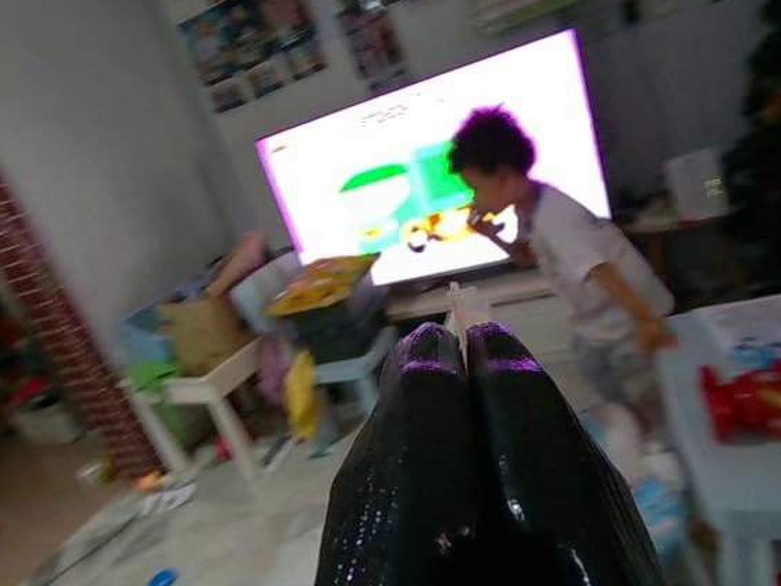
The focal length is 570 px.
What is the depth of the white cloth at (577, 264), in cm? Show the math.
Real size ~ 15.9 cm
Edge pixels: (551, 280), (625, 238)
Size in pixels = sqrt((625 - 551)**2 + (280 - 238)**2) = 85 px
Depth = focal length * real size / size in pixels = 570 * 15.9 / 85 = 106.6 cm
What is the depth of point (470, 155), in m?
1.092
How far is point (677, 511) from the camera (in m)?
0.825
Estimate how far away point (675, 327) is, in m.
1.001
